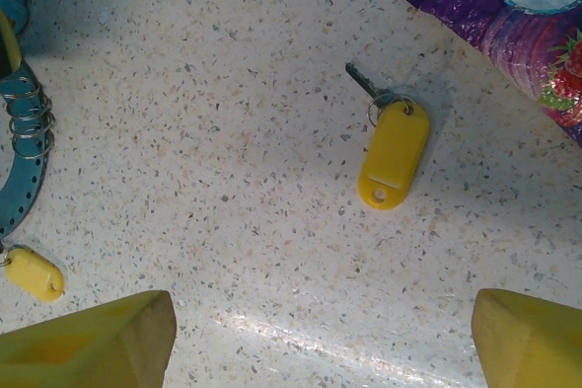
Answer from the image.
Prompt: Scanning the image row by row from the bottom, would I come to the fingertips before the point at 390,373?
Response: no

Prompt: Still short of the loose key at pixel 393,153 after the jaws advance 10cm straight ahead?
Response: no

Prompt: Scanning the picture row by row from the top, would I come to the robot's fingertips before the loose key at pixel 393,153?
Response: no

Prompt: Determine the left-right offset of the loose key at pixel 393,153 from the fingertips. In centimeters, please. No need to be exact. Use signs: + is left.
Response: -3

